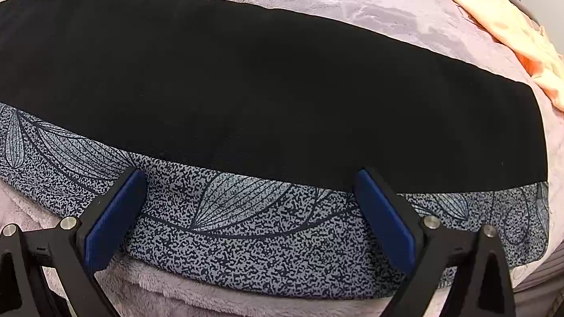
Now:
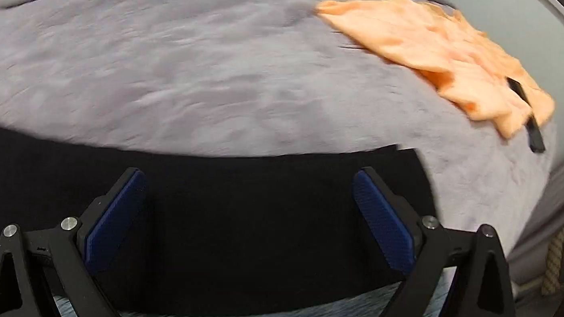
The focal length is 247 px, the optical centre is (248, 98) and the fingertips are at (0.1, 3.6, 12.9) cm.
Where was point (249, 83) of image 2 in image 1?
[406, 16]
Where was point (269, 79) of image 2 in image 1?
[420, 20]
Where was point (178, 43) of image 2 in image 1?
out of view
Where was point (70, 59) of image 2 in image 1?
out of view
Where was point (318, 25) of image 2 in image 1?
out of view
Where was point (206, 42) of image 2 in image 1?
out of view
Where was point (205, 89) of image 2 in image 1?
[374, 9]
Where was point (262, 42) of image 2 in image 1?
out of view
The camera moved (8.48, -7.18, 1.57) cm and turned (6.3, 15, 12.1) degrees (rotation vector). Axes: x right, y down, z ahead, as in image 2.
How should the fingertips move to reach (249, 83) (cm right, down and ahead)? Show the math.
Match in image 1: (406, 16)
Lens distortion: too large to triangulate
Estimated depth ~ 23.3 cm
Right of the camera = (x - centre x) * depth / focal length = (249 - 248) * 23.3 / 247 = 0.1 cm
Down from the camera = (y - centre y) * depth / focal length = (83 - 98) * 23.3 / 247 = -1.4 cm
From the fingertips = (right, down, depth) - fingertips = (0.1, -1.4, 23.3) - (0.1, 3.6, 12.9) = (0.0, -5.0, 10.4) cm
Is that point where the fingertips would close? no
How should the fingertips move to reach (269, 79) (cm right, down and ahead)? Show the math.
Match in image 1: (420, 20)
Lens distortion: too large to triangulate
Estimated depth ~ 23.9 cm
Right of the camera = (x - centre x) * depth / focal length = (269 - 248) * 23.9 / 247 = 2.0 cm
Down from the camera = (y - centre y) * depth / focal length = (79 - 98) * 23.9 / 247 = -1.8 cm
From the fingertips = (right, down, depth) - fingertips = (2.0, -1.8, 23.9) - (0.1, 3.6, 12.9) = (1.9, -5.4, 11.0) cm
Is that point where the fingertips would close? no
